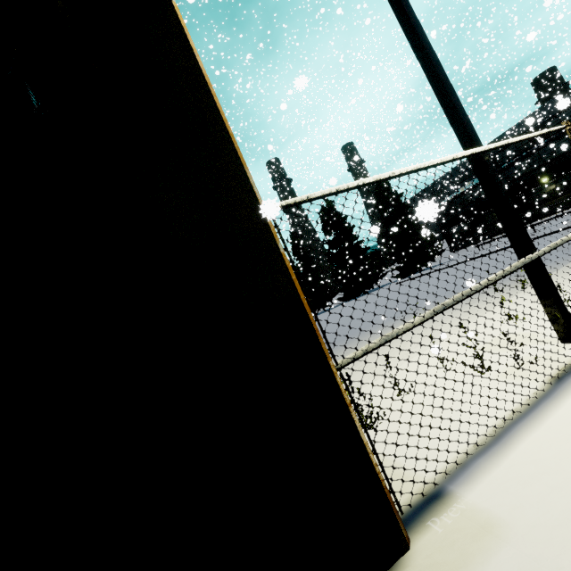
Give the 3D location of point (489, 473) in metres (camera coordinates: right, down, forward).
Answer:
(1.78, 1.64, 2.50)

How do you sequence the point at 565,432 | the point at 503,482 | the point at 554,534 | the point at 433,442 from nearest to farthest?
the point at 554,534 < the point at 503,482 < the point at 565,432 < the point at 433,442

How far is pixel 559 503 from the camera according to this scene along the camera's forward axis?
2006 millimetres

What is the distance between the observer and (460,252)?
139ft

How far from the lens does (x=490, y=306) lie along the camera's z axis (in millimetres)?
8031

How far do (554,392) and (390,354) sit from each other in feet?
14.7

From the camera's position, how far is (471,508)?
2252 millimetres

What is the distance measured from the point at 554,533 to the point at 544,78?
4087 inches

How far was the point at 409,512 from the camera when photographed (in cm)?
244

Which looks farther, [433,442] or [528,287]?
[528,287]

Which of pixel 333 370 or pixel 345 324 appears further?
pixel 345 324

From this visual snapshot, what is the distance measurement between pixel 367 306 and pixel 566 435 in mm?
19576

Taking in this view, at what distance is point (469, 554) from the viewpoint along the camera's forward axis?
1933 mm

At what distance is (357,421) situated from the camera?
226 centimetres

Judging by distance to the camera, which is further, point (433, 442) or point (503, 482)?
point (433, 442)

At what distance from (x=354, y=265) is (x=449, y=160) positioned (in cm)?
3548

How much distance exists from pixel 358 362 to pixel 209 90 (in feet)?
24.2

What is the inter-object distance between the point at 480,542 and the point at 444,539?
232mm

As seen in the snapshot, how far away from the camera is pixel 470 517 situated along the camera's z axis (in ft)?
7.13

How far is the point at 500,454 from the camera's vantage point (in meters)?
2.64

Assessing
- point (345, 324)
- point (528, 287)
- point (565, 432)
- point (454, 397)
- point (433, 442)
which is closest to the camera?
point (565, 432)

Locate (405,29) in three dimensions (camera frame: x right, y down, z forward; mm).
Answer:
(1901, -4050, 4523)

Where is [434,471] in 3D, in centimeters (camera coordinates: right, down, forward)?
(136, 170, 262)
